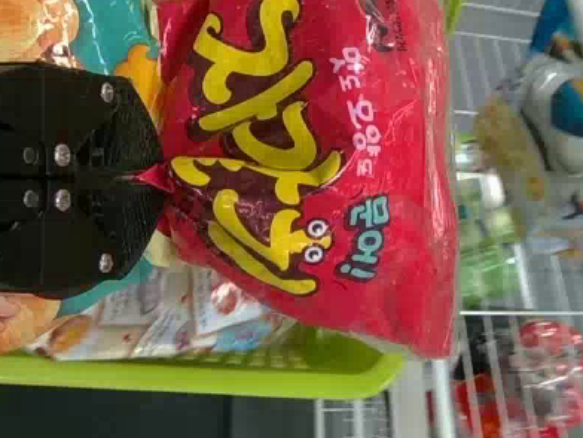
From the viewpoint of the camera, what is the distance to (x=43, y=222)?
0.129 metres

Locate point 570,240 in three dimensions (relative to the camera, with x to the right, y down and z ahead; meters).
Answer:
(0.254, 0.021, 0.512)

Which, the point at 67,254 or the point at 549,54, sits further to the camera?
the point at 549,54

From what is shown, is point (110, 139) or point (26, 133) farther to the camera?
point (110, 139)

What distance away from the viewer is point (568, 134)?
1.527 ft

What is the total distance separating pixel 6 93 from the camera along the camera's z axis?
4.56 inches

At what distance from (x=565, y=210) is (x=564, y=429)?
222 millimetres

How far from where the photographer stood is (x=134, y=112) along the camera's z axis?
0.536ft

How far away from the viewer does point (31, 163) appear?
124mm

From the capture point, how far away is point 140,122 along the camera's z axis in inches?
6.60

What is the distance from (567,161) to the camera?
18.32 inches

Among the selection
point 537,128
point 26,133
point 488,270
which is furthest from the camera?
point 488,270

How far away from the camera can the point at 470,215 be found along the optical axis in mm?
788

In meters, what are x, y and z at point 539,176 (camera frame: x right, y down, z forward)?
(0.218, -0.037, 0.495)

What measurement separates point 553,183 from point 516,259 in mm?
335

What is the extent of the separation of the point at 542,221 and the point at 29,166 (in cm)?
46.5

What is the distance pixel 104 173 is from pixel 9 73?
0.040 m
